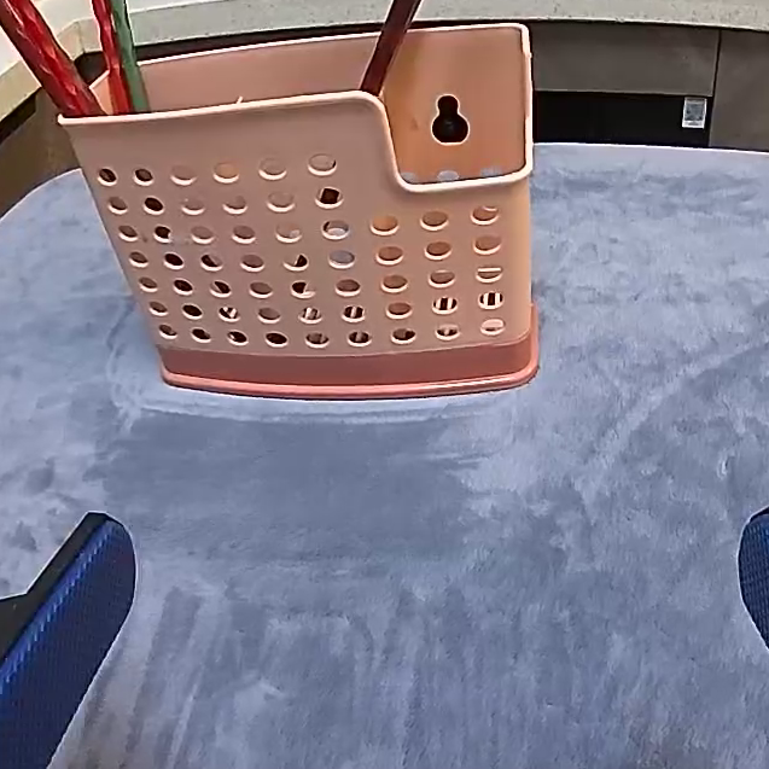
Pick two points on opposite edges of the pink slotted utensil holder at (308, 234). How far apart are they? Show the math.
Physical size ≈ 15.9 cm
Opposite edges: (291, 41), (316, 398)
Size in pixels = √((316 − 291)² + (398 − 41)²) = 358 px
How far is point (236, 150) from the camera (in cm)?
26.1
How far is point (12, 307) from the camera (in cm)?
41.8
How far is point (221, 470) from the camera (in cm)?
30.8
